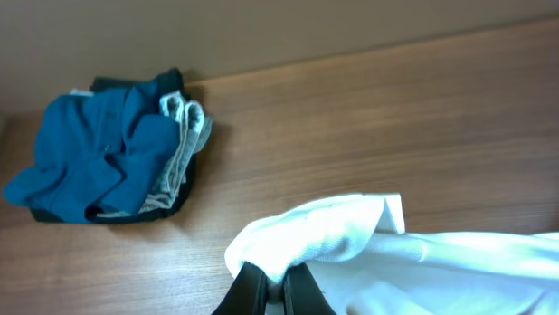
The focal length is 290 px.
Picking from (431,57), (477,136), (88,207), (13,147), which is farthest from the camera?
(13,147)

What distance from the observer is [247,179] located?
1.567ft

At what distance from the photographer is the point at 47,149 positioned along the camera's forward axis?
429 millimetres

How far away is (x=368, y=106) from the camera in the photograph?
1.654 feet

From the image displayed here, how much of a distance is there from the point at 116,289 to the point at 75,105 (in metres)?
0.290

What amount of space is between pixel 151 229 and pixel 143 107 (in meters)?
0.192

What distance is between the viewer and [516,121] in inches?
17.48

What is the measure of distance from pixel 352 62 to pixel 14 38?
599 millimetres

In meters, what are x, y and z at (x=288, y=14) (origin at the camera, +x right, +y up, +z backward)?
(0.014, 0.241, -0.490)

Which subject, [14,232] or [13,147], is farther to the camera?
[13,147]

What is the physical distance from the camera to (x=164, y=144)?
1.352 feet

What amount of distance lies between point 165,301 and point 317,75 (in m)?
0.452

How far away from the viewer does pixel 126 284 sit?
429 millimetres

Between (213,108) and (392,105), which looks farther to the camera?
(213,108)

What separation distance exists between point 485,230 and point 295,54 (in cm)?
42.2

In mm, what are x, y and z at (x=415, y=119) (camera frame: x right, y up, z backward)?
(221, 63, -477)

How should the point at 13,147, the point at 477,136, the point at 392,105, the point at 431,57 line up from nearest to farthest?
1. the point at 477,136
2. the point at 392,105
3. the point at 431,57
4. the point at 13,147

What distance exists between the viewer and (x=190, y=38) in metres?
0.519

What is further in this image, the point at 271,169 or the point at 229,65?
the point at 229,65

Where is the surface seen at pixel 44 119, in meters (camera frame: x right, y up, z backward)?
(-0.358, 0.059, -0.440)

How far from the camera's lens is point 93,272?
17.59 inches

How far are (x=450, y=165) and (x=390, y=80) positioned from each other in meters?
0.185

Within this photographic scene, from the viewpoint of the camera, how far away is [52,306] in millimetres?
432
